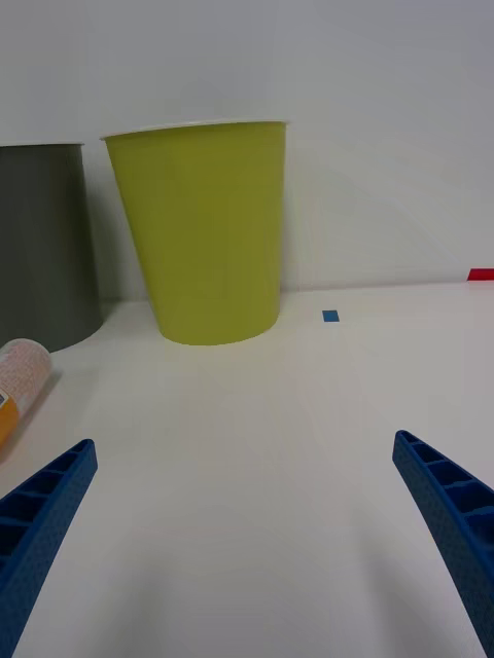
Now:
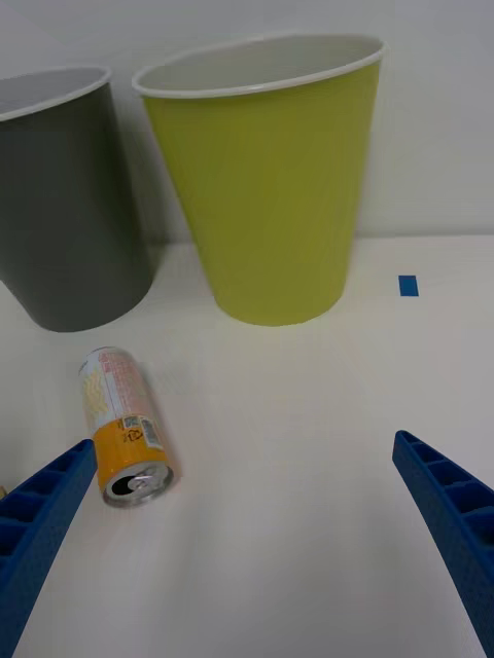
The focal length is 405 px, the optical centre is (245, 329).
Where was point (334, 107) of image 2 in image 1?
[251, 146]
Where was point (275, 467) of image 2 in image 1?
[208, 435]
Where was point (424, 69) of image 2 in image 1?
[324, 157]
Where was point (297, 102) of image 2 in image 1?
[223, 137]
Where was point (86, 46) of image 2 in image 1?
[65, 134]
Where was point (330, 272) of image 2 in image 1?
[261, 295]
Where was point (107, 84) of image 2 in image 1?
[78, 146]
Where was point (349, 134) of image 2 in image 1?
[265, 171]
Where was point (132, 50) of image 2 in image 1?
[101, 138]
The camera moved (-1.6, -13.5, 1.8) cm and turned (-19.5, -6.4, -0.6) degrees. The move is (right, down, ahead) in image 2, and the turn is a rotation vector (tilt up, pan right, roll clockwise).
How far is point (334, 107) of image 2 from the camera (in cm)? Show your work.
In image 1: (251, 146)
Lens distortion: small
Without the rotation = (251, 146) rotated by (19.5, 6.4, 0.6) degrees = (308, -63)
Shift in y = -63 − 107 = -170 px
Pixels from centre = -63 − 329 = -392 px
Depth = (focal length × move down − pixels from centre × move ahead) ÷ shift = (405 × (-13.5) − (-392) × 1.8) ÷ (-170) = (-5467.5 − (-705.6)) ÷ (-170) = -4761.9 ÷ (-170) = 28.0 cm
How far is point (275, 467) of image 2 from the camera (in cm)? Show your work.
In image 1: (208, 435)
Lens distortion: small
Without the rotation = (208, 435) rotated by (19.5, 6.4, 0.6) degrees = (254, 294)
Shift in y = 294 − 467 = -173 px
Pixels from centre = 294 − 329 = -35 px
Depth = (focal length × move down − pixels from centre × move ahead) ÷ shift = (405 × (-13.5) − (-35) × 1.8) ÷ (-173) = (-5467.5 − (-63)) ÷ (-173) = -5404.5 ÷ (-173) = 31.2 cm
